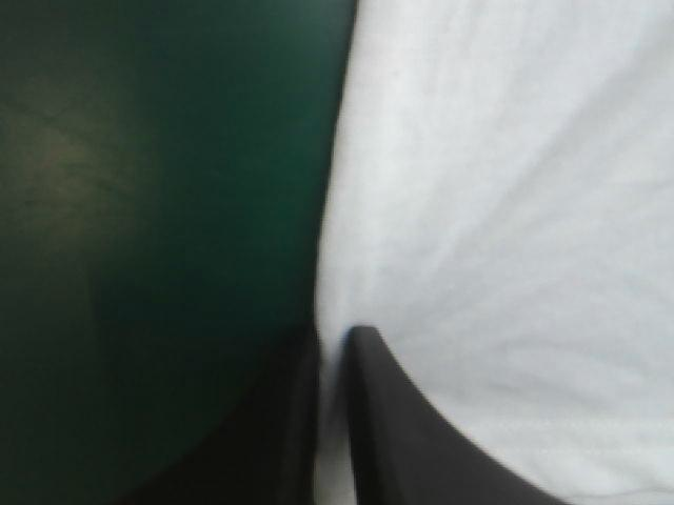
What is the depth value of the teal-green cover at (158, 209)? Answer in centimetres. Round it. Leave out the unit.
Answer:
10
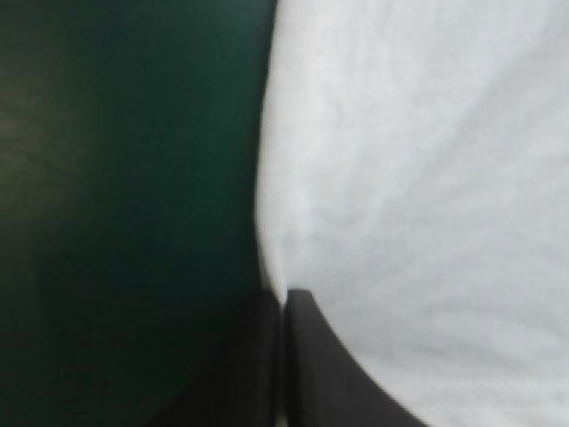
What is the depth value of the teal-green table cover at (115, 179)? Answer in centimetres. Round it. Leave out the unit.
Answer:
10
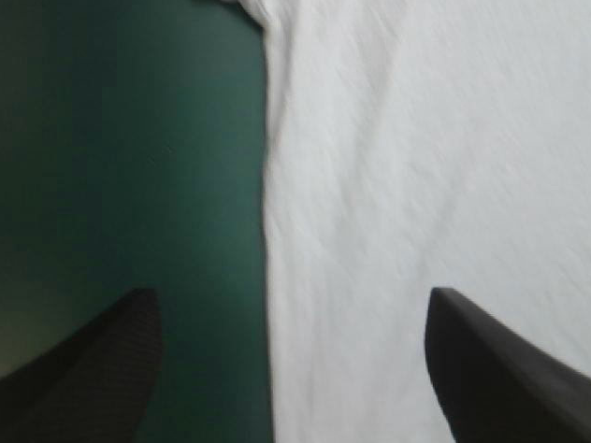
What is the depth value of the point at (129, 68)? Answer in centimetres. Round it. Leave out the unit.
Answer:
30
